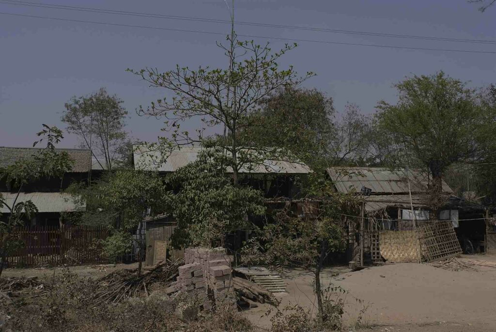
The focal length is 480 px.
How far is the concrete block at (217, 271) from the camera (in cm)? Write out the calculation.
Edge pixels: (209, 271), (222, 271)
True size: about 26.2 cm
Apparent size = 222 - 209 = 13 px
Depth = focal length * true size / apparent size = 480 * 26.2 / 13 = 967.4 cm
